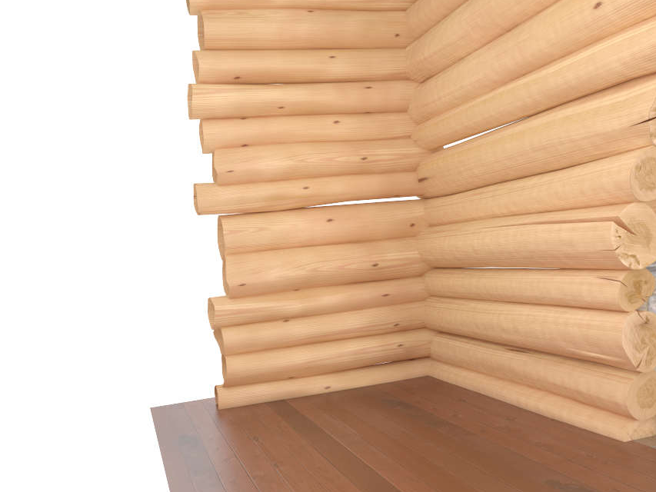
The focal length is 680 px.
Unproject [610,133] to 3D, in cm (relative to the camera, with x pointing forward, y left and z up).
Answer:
(468, -194, 77)

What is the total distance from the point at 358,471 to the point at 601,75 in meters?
3.15

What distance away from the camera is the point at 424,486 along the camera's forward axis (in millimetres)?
4183

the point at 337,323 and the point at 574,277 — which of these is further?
the point at 337,323

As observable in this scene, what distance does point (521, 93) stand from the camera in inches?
218

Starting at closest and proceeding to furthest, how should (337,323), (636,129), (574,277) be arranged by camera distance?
(636,129) < (574,277) < (337,323)

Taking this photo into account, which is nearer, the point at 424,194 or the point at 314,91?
the point at 314,91

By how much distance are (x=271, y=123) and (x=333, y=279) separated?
175 centimetres

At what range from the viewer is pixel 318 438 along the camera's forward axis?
18.0 feet

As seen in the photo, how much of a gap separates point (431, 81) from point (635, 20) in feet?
9.08

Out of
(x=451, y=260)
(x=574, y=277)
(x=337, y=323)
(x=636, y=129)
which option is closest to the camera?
(x=636, y=129)

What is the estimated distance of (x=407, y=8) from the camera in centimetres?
757

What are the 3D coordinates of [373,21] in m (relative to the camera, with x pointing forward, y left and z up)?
(7.35, -0.49, 2.40)

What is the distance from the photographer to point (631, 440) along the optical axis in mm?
4645

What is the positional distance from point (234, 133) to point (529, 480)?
14.5ft

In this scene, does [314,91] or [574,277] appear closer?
[574,277]

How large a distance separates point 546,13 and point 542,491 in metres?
3.41

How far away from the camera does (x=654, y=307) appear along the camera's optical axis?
15.7ft

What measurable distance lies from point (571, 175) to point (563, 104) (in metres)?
0.57

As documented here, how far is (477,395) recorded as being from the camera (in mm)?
6372

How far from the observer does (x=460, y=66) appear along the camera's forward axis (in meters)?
6.39

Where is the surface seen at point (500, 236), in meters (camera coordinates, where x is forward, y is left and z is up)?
(5.82, -1.47, 0.08)

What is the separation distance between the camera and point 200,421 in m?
6.46
